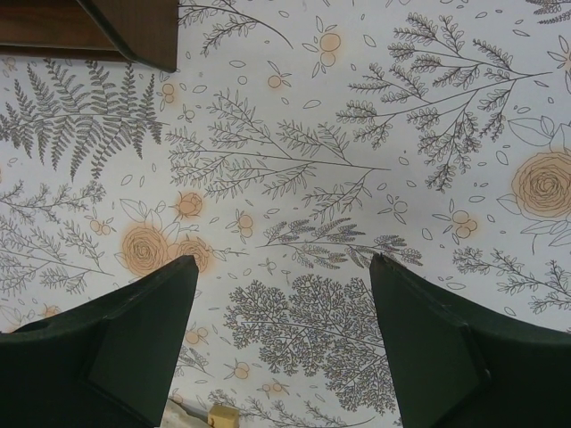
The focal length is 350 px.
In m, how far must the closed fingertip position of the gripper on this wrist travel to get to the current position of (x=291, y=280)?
0.105

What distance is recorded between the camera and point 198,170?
25.4 centimetres

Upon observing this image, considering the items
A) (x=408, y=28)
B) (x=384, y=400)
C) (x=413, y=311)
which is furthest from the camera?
(x=384, y=400)

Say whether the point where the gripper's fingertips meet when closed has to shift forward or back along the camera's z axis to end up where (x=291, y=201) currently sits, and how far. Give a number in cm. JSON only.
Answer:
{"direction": "forward", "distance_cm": 9.2}

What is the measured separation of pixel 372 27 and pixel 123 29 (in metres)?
0.144

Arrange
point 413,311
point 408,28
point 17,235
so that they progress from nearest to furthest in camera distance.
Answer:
1. point 413,311
2. point 408,28
3. point 17,235

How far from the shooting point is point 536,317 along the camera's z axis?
218 millimetres

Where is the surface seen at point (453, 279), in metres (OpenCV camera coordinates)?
(0.109, 0.040, 0.226)

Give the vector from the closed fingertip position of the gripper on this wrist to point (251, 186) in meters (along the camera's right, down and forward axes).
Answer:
(-0.023, -0.041, 0.097)

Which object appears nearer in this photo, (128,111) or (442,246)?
(442,246)

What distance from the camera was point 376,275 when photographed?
0.143m

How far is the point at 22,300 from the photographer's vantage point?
31.3 centimetres

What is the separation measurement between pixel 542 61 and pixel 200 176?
22.2 centimetres

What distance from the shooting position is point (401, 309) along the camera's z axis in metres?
0.110

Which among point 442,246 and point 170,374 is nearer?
point 170,374

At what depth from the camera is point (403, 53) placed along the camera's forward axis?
210 mm

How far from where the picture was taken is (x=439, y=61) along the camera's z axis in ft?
0.679

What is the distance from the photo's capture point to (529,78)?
0.649 feet

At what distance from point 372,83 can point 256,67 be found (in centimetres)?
7.7

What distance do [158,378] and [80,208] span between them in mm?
225

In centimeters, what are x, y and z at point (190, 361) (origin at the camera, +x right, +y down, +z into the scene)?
(-7.7, 11.6, 28.2)

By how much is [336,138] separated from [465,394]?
0.180 metres

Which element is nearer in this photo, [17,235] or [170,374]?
[170,374]

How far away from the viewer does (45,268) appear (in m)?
0.301

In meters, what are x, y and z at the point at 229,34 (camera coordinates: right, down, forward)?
(-0.037, -0.123, 0.232)

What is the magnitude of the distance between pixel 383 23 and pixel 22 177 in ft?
0.994

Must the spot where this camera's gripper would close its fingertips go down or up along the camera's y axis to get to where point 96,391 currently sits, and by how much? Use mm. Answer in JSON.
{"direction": "down", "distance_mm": 17}
